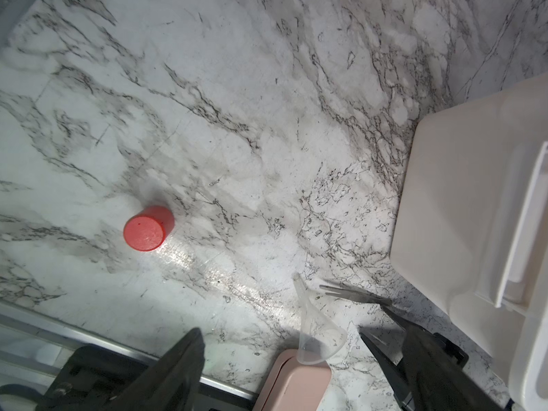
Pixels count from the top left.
Measure the gap from the fingertips to the white bin at (506,244). [mm] Reply in plain English.
Answer:
Distance is 135 mm.
Measure the gap from the fingertips to the pink case at (294,390). [mm] Reply in plain English.
Answer:
Distance is 217 mm.
